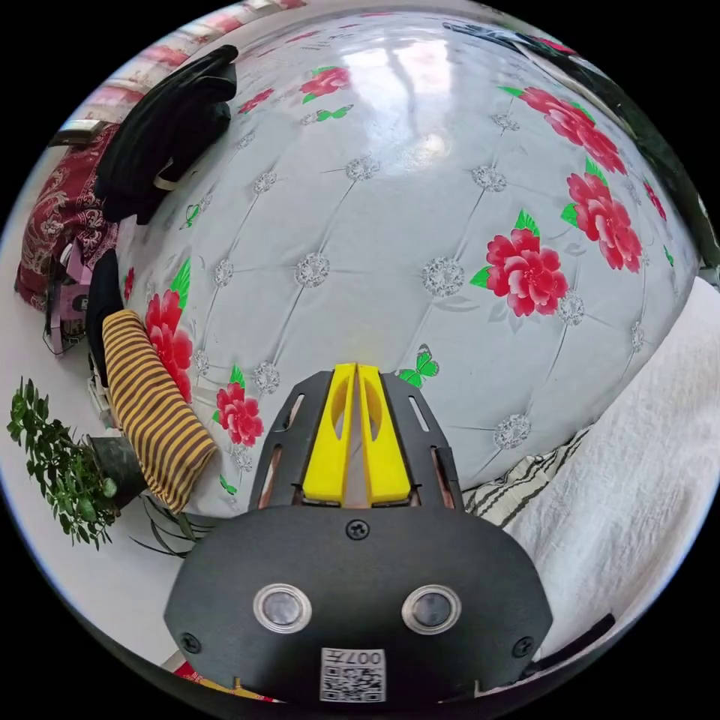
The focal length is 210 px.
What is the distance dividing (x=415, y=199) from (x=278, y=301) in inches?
8.67

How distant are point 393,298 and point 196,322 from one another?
34.9 centimetres

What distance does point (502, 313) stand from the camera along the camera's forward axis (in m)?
0.202

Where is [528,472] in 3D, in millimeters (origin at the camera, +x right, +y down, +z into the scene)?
(198, 128, 187)

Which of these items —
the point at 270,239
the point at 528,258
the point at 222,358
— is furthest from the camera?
the point at 222,358

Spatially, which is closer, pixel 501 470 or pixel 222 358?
pixel 501 470

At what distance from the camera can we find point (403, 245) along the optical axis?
218 mm

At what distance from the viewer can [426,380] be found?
231 mm

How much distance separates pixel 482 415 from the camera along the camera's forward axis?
0.707 ft

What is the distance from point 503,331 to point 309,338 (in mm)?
233

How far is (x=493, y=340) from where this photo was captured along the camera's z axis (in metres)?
0.207

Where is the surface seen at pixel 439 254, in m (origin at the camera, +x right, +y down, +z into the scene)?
(0.086, -0.126, 0.211)

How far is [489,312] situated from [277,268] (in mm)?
274

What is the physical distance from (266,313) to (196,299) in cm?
18.0

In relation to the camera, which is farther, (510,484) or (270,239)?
(270,239)

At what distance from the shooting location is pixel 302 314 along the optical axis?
0.259m

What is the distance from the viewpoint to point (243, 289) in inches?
10.83

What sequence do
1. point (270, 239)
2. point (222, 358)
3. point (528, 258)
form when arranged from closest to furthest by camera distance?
point (528, 258) < point (270, 239) < point (222, 358)

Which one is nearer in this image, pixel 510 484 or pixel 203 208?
pixel 510 484

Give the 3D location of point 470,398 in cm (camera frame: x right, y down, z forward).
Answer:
(12.0, 3.7, 21.8)

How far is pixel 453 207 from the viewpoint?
0.639 feet

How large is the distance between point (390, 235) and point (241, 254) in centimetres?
22.8

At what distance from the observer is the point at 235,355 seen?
0.295m
